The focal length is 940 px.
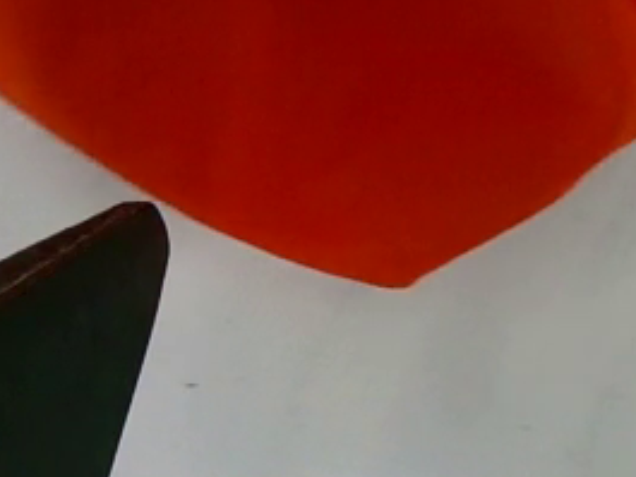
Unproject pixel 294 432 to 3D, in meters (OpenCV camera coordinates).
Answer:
(-0.005, 0.051, 0.259)

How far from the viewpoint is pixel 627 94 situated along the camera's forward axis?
0.518 feet

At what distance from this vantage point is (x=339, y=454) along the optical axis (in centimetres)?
26.5

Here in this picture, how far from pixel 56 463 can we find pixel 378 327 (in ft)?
0.427

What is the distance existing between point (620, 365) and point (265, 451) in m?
0.100

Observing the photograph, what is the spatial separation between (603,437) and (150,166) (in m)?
0.163

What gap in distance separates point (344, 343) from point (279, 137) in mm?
84

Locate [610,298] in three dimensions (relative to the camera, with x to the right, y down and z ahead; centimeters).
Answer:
(7.9, 1.7, 24.9)

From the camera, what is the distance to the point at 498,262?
0.784 feet

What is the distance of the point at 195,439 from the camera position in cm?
25.7

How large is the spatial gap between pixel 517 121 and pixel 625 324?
0.109 meters

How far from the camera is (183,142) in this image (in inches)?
7.10

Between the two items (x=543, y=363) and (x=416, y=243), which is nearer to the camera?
(x=416, y=243)

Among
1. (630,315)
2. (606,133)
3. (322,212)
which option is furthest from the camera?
(630,315)

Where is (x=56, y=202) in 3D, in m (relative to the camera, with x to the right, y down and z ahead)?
(-0.057, -0.009, 0.219)

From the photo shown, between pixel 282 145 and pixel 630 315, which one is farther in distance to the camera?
pixel 630 315

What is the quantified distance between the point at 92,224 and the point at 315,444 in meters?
0.136

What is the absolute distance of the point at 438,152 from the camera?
0.572ft

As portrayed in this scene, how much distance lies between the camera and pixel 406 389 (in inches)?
10.09

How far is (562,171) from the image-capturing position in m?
0.172

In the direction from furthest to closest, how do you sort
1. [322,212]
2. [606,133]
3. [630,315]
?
[630,315], [322,212], [606,133]

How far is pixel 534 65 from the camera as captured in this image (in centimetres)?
15.8

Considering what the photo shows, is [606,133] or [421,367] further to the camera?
[421,367]
